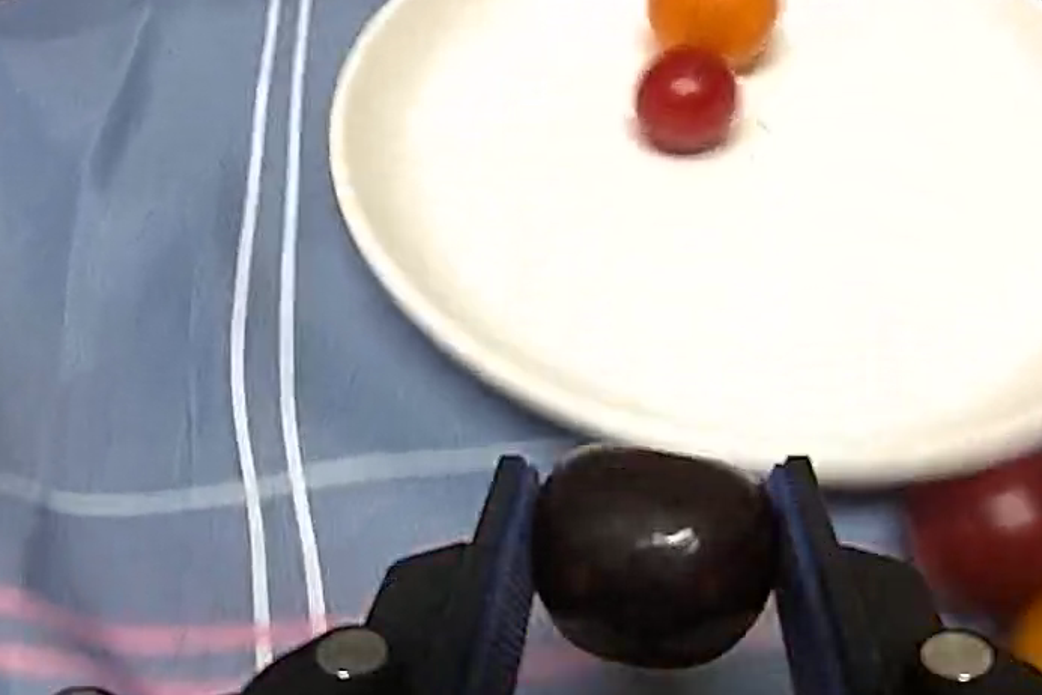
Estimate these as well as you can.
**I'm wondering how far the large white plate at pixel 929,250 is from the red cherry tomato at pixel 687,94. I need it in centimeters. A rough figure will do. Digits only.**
8

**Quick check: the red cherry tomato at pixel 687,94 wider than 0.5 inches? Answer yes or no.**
yes

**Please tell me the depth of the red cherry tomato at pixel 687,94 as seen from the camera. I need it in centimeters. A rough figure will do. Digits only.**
27

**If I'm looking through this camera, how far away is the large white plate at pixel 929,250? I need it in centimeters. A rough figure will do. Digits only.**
26

